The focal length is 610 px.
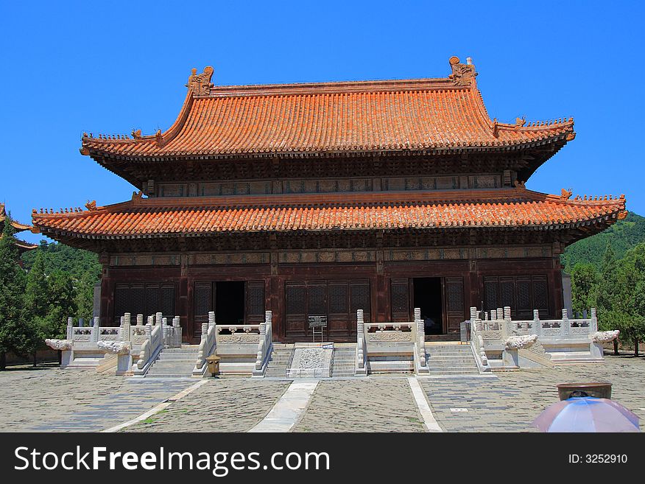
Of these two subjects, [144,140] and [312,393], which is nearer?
[312,393]

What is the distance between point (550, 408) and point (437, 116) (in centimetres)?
2069

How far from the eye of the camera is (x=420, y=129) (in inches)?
1014

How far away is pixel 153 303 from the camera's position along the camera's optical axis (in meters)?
23.6

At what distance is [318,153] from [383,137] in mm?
3208

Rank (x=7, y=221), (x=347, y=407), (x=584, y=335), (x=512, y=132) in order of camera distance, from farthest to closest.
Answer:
(x=7, y=221), (x=512, y=132), (x=584, y=335), (x=347, y=407)

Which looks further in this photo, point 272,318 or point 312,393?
point 272,318

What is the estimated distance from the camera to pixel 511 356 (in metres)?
19.3

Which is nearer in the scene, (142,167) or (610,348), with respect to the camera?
(142,167)

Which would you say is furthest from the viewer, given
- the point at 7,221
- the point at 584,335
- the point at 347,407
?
the point at 7,221

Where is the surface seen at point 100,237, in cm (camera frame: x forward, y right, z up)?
(2202, -800, 16)

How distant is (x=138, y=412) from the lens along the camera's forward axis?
13024 millimetres

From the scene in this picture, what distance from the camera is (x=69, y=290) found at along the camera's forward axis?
116ft

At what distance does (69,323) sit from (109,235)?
3386mm

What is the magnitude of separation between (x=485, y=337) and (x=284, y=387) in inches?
285

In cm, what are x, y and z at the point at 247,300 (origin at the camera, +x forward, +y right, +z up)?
(2338, -286, -225)

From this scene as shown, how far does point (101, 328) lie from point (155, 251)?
150 inches

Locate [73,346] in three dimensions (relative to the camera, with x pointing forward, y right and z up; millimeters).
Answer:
(21344, -8685, -3654)

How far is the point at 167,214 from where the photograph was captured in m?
23.8

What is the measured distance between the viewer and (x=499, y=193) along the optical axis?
78.4 feet

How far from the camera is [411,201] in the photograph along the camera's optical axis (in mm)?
23797

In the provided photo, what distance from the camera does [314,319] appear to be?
23141mm

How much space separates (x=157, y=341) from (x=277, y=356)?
4.04 metres
